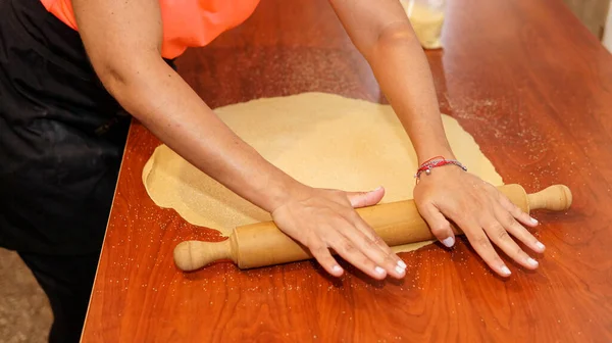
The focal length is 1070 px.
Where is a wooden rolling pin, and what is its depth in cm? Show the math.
Position in the image: (376, 215)
Opposite edges: (174, 258), (569, 194)
Size in pixels = √((569 − 174)² + (258 − 194)²) = 400 px
True size ≈ 44.4 cm
Depth = focal length × true size / size in pixels = 1070 × 44.4 / 400 = 118.8 cm
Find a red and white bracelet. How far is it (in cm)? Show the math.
Position in the image: (436, 164)
Opposite edges: (416, 170), (460, 162)
Size in pixels = √((460 − 416)² + (170 − 162)²) = 45 px
True size ≈ 5.3 cm
Depth = focal length × true size / size in pixels = 1070 × 5.3 / 45 = 126.0 cm
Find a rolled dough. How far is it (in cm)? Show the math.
Position in the image: (305, 157)
Opposite edges: (143, 179), (470, 136)
Size in pixels = √((470 − 143)² + (179 − 136)²) = 330 px
True size ≈ 43.5 cm
Depth = focal length × true size / size in pixels = 1070 × 43.5 / 330 = 141.0 cm
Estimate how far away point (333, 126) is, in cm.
146.9
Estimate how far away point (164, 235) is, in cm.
125.2
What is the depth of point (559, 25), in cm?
173.6
